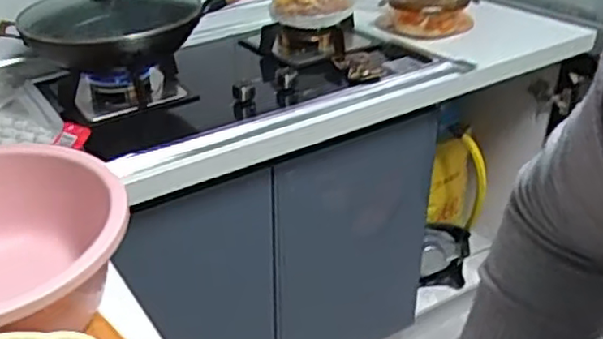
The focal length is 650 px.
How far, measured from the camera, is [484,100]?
1687mm

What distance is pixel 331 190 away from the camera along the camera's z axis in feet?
5.803

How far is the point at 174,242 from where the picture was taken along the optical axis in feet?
4.699

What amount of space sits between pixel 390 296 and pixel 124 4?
134.8cm

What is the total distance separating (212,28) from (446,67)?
0.534 metres

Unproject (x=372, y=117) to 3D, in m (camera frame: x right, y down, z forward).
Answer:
(0.128, -0.099, 1.259)

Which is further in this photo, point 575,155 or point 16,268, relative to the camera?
point 16,268

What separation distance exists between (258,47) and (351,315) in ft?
3.194

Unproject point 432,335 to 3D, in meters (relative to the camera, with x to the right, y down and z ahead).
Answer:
(0.327, 0.429, 1.786)

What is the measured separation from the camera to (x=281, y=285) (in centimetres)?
181.0

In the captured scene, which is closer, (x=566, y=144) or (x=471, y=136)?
(x=566, y=144)

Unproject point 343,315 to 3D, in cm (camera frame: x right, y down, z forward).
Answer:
(12.0, 44.8, 206.2)

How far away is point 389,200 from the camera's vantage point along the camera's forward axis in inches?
76.38

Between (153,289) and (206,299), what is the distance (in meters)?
0.181

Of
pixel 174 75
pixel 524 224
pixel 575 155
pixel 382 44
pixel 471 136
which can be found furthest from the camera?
pixel 471 136

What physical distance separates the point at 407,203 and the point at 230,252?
616mm

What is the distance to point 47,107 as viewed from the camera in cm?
115.6

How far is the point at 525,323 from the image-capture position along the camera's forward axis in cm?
45.0

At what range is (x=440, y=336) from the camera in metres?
1.795

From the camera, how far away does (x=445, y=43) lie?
152.3 centimetres

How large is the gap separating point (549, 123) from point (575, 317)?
1.356 m

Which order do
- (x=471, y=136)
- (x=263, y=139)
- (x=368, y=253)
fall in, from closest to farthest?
(x=263, y=139), (x=471, y=136), (x=368, y=253)
